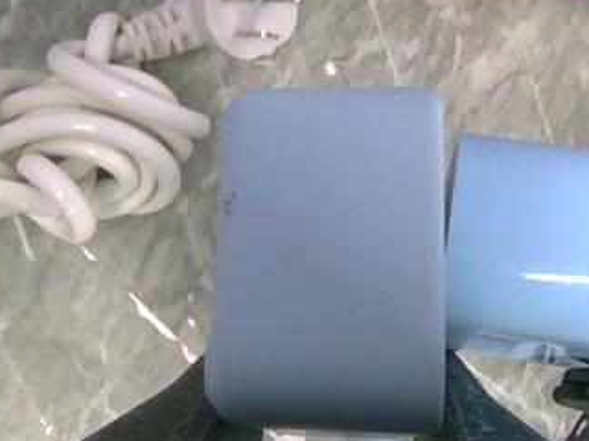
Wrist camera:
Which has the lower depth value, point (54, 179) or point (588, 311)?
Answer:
point (588, 311)
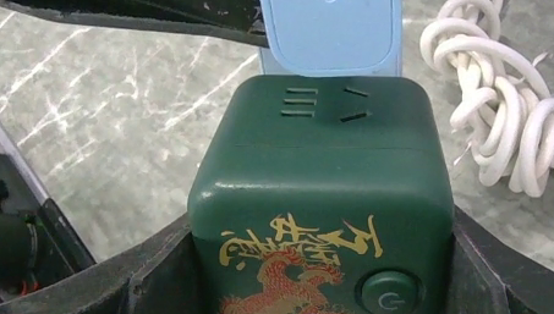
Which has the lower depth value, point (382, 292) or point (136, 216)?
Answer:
point (382, 292)
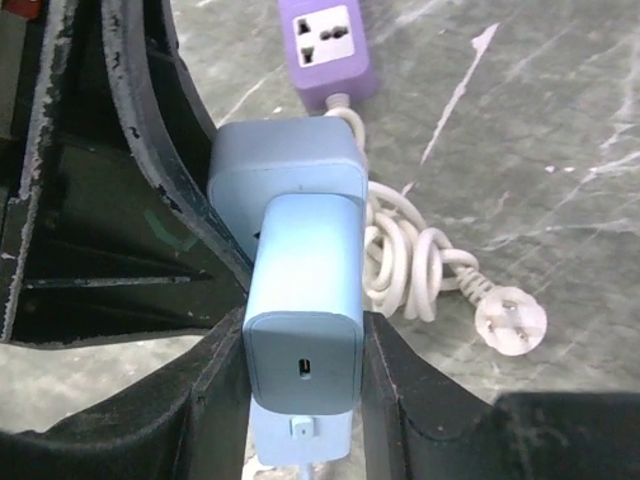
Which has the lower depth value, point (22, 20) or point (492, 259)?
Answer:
point (22, 20)
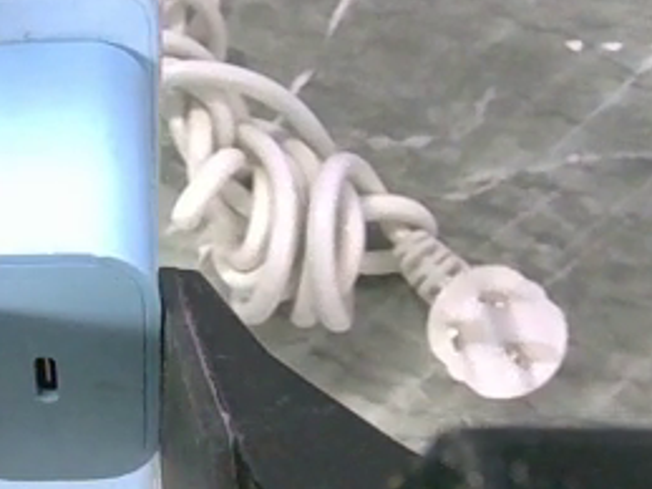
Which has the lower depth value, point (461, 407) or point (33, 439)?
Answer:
point (33, 439)
